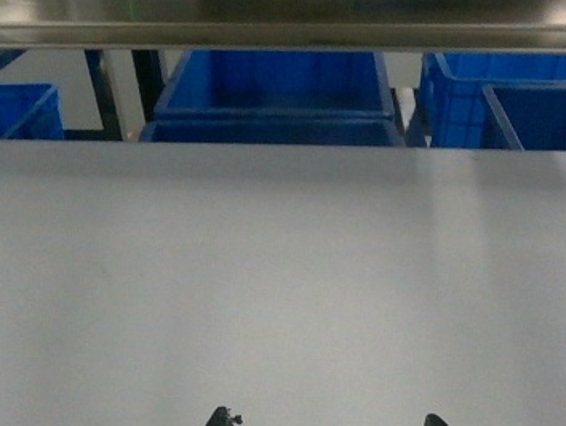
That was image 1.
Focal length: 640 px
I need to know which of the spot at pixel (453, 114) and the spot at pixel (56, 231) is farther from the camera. the spot at pixel (453, 114)
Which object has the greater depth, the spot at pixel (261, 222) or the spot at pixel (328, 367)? the spot at pixel (261, 222)
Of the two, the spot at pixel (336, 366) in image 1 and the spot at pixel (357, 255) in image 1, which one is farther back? the spot at pixel (357, 255) in image 1
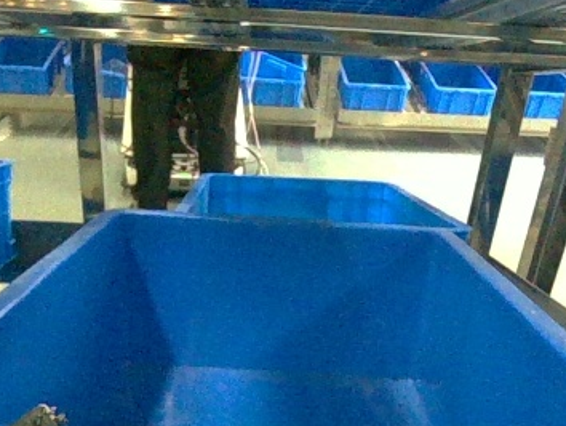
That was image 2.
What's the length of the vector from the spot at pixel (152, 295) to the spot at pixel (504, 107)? 0.640 m
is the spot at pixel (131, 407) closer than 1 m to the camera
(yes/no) yes
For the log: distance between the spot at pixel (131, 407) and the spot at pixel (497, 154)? 0.721 m
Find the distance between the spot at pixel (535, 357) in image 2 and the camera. 0.391 m
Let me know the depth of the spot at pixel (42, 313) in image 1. 0.316 m
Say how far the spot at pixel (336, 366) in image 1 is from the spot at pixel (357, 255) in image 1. 0.072 m
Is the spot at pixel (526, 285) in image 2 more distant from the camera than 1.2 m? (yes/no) no
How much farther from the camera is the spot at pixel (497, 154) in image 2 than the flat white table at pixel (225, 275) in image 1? 0.713 m
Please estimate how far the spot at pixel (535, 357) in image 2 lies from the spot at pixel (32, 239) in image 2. 0.892 m
